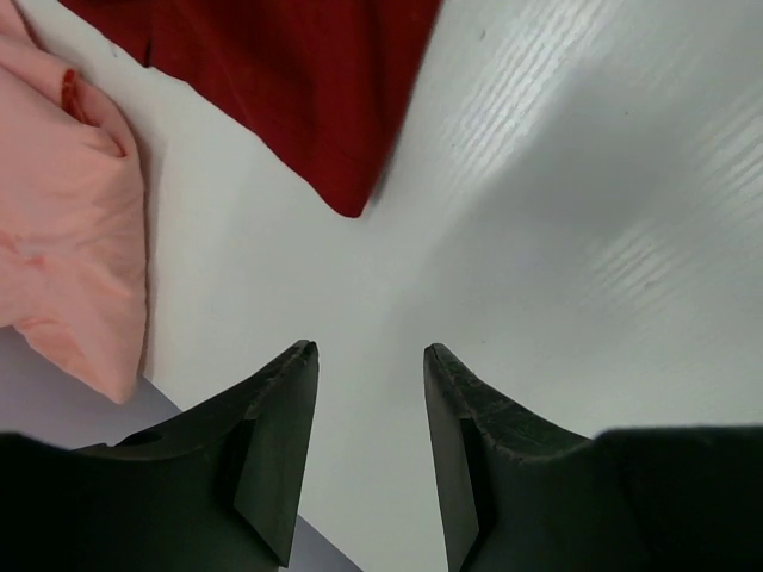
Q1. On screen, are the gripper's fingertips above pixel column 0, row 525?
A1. Yes.

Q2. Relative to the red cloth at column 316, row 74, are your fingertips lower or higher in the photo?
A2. Lower.

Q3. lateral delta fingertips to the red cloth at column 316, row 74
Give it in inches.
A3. Left 0.8 inches.

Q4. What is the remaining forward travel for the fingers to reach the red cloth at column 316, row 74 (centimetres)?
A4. 10.0 centimetres.

